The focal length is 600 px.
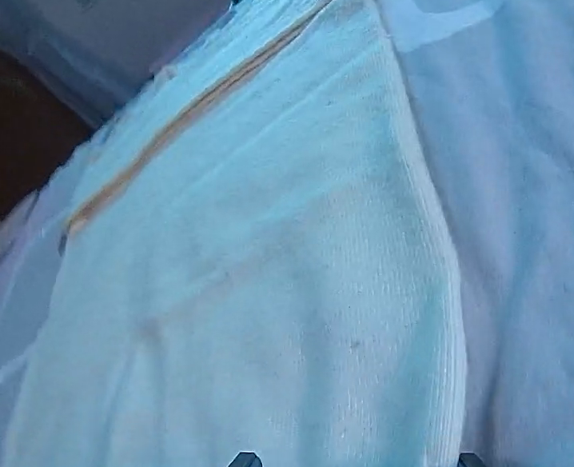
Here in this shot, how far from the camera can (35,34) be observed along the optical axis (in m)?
2.105

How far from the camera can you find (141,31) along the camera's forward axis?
223.6 centimetres

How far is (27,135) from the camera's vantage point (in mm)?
2524

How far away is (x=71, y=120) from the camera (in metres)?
2.458

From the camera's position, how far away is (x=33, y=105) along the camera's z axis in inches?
94.93

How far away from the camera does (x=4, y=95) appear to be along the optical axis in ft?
7.789
